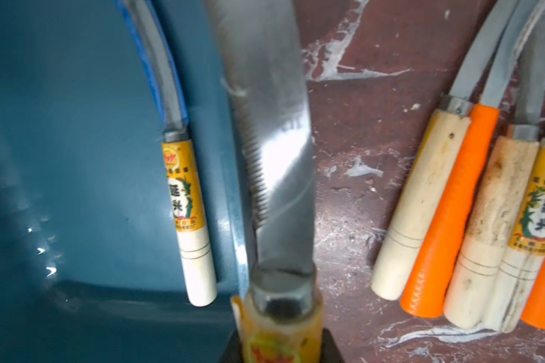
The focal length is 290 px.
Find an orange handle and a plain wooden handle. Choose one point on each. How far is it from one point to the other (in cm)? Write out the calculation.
Orange handle: at (421, 302), depth ≈ 21.2 cm
Plain wooden handle: at (447, 129), depth ≈ 17.2 cm
Offset in the image plane ≈ 11.2 cm
Depth offset = 21.2 - 17.2 = 4.0 cm
Total distance = √(offset in the image plane² + depth offset²) = √(11.2² + 4.0²) = 11.9 cm
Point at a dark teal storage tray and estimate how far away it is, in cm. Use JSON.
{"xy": [21, 171], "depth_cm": 25.2}
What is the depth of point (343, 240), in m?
0.23
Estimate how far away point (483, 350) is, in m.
0.24
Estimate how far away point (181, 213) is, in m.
0.21
